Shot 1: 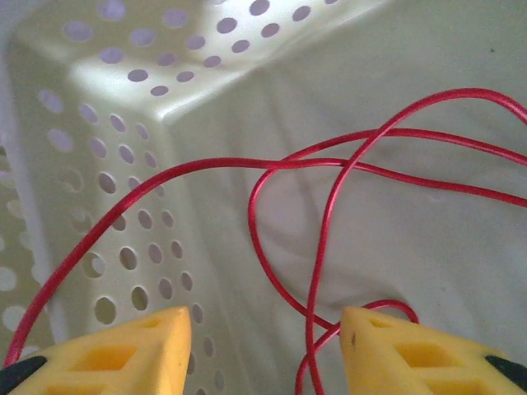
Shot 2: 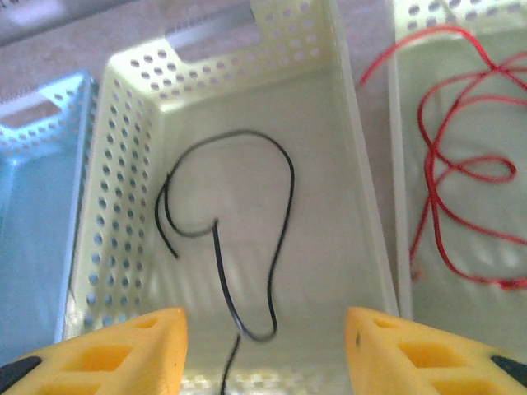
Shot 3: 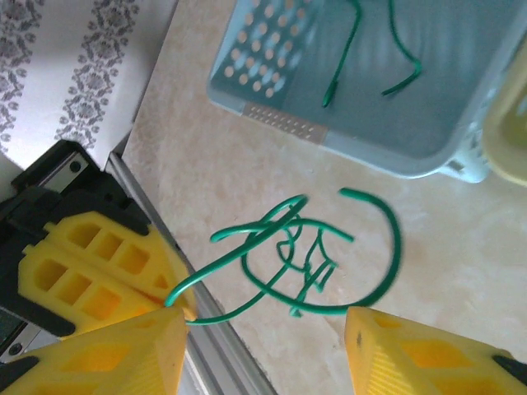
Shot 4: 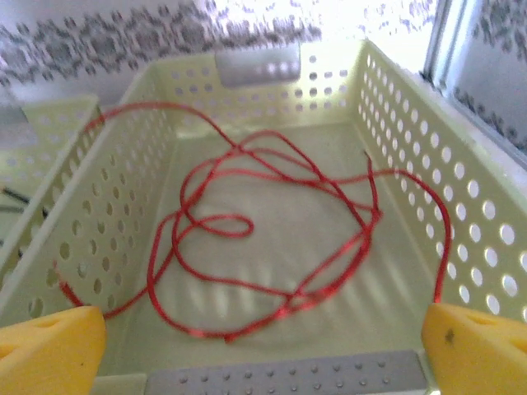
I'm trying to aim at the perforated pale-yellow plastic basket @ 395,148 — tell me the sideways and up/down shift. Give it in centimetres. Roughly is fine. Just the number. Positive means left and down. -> -10, 0
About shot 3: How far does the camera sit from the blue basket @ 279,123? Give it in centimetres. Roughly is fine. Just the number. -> 20
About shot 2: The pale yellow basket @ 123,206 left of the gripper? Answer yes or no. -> Yes
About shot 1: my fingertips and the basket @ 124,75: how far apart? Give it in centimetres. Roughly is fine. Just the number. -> 11
